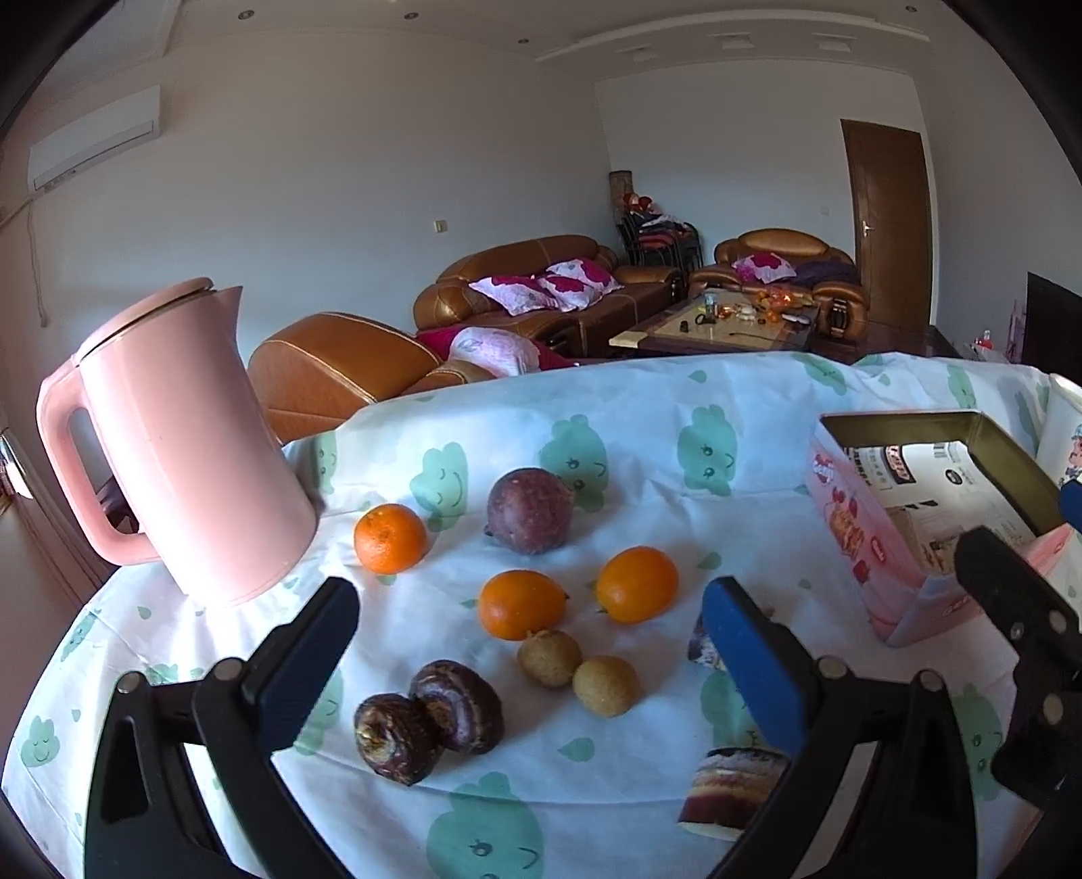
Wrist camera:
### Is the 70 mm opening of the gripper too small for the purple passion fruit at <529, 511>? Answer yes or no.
no

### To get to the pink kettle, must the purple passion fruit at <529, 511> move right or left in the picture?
left

